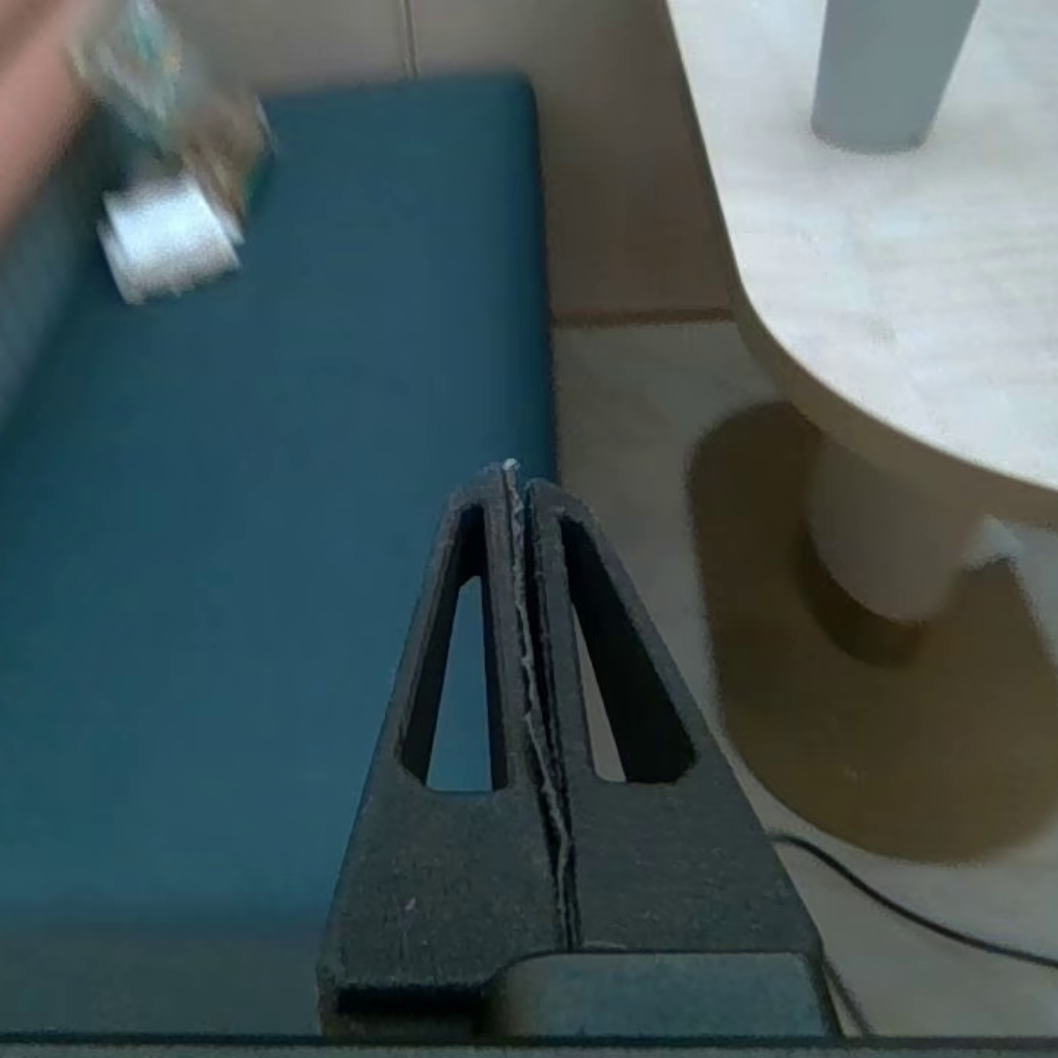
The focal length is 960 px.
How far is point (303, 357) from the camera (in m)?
0.89
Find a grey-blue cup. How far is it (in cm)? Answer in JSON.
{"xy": [900, 49], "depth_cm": 45.1}
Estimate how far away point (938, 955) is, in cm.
83.6
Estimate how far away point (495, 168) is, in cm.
111.0
